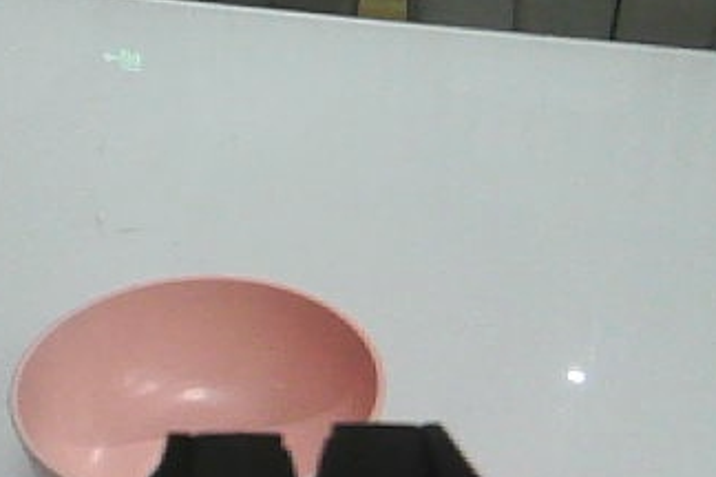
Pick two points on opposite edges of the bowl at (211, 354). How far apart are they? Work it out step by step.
True size ≈ 13.4 cm
Edges: (24, 442), (371, 347)
Size in the image = √((371 - 24)² + (442 - 347)²) = 360 px
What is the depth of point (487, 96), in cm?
77.3
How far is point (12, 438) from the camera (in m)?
0.453
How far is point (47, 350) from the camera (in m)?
0.413
